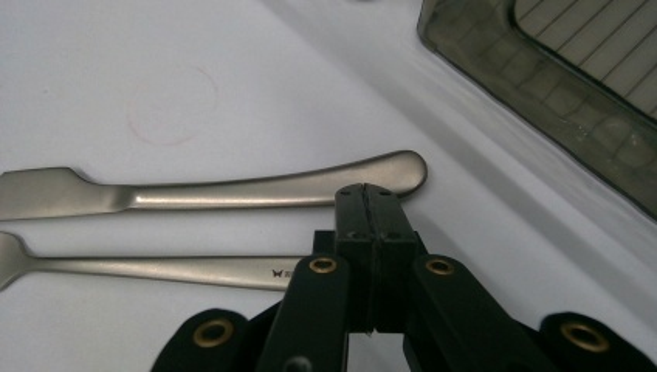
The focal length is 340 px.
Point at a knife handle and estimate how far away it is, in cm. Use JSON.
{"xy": [395, 171], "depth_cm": 12.4}
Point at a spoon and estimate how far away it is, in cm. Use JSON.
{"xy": [247, 272], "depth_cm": 11.7}
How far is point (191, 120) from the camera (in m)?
0.14
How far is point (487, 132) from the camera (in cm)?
12.8
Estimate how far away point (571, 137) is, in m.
0.12
